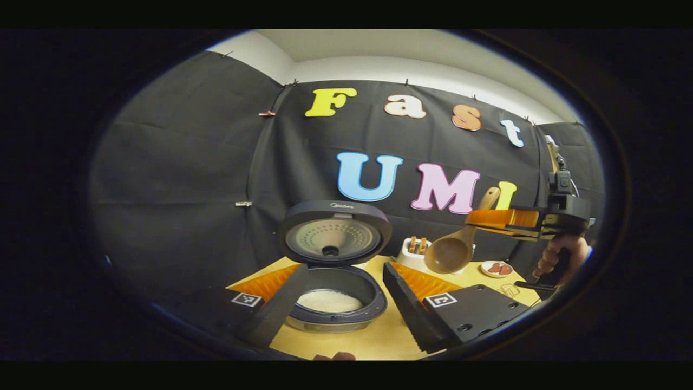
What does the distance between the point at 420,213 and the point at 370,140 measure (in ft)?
1.650

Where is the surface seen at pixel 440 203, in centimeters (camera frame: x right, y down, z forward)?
(48.8, 4.0, 80.6)

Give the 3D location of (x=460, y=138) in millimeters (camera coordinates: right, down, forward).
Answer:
(619, -362, 746)

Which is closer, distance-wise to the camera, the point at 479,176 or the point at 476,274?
the point at 476,274

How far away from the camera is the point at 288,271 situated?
0.125 m

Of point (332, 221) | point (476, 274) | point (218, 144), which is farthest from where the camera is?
point (218, 144)

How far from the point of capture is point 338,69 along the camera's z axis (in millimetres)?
906

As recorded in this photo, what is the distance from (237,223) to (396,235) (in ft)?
3.148

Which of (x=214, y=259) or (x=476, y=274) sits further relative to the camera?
(x=214, y=259)

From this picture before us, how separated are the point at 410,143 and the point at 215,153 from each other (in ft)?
3.389

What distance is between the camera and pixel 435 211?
81.9cm

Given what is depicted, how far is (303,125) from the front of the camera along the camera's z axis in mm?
909

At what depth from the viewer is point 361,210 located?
303mm

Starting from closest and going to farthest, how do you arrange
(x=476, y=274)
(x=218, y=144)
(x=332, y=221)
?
(x=332, y=221) < (x=476, y=274) < (x=218, y=144)

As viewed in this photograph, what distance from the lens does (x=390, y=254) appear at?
0.900m

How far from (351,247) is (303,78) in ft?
4.217

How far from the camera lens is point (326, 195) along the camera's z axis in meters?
0.929

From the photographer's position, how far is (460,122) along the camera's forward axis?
28.86 inches

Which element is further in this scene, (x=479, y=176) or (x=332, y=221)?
(x=479, y=176)

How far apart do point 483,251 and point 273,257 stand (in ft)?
4.297

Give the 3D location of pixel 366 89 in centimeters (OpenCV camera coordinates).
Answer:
(11.4, -71.5, 82.3)

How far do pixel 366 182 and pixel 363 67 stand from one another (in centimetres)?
94.3

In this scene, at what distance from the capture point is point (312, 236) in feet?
1.217
